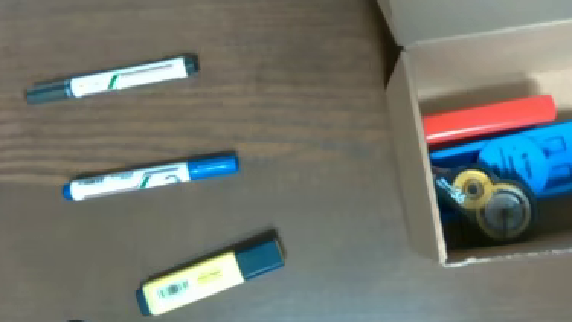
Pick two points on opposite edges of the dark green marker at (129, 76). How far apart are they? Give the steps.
Real size ≈ 14.0 cm
Edge pixels: (27, 95), (196, 64)
Size in pixels = √((196 - 27)² + (95 - 64)²) = 172 px
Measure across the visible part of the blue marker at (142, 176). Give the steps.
Real size ≈ 14.0 cm
Edge pixels: (62, 191), (238, 160)
Size in pixels = √((238 - 62)² + (191 - 160)²) = 179 px
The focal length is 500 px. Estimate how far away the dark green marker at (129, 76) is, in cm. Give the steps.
Distance from the camera = focal length × real size / size in pixels = 500 × 14.0 / 172 = 40.7 cm
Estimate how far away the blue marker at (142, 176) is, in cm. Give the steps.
Distance from the camera = focal length × real size / size in pixels = 500 × 14.0 / 179 = 39.1 cm
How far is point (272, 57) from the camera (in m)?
0.409
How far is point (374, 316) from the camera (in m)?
0.386
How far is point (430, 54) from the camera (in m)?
0.326
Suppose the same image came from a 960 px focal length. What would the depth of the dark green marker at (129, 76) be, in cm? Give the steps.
Distance from the camera = focal length × real size / size in pixels = 960 × 14.0 / 172 = 78.1 cm
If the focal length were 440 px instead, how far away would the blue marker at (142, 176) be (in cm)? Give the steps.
Distance from the camera = focal length × real size / size in pixels = 440 × 14.0 / 179 = 34.4 cm
